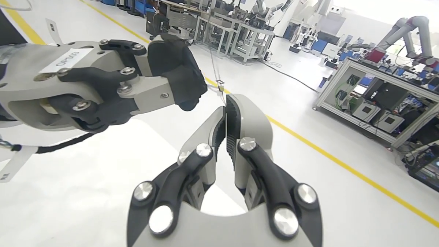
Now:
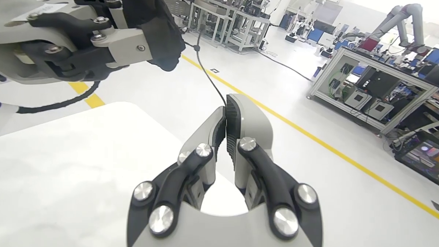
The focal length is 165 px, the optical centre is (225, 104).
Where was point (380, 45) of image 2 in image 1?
[386, 56]
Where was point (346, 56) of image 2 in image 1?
[352, 68]
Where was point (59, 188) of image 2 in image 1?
[66, 215]
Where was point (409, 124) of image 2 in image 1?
[421, 137]
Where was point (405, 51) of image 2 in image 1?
[412, 62]
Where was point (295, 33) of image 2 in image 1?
[299, 44]
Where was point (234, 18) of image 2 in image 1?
[239, 31]
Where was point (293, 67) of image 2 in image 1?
[297, 77]
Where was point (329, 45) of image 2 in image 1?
[333, 56]
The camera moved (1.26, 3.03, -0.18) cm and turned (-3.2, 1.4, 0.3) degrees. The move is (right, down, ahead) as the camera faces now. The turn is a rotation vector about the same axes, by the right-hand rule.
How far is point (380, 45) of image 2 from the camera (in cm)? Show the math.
Match in image 1: (386, 56)
Lens distortion: small
Corrected for the turn = (386, 56) rotated by (3.2, -1.4, -0.3) degrees = (381, 46)
Parallax in x = 381 − 380 = 1 px, too small to triangulate
Depth by eye ≈ 260.5 cm
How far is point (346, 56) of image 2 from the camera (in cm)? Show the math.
Match in image 1: (352, 68)
Lens distortion: small
Corrected for the turn = (352, 68) rotated by (3.2, -1.4, -0.3) degrees = (347, 58)
Parallax in y = 58 − 56 = 2 px, too small to triangulate
Depth by eye ≈ 249.8 cm
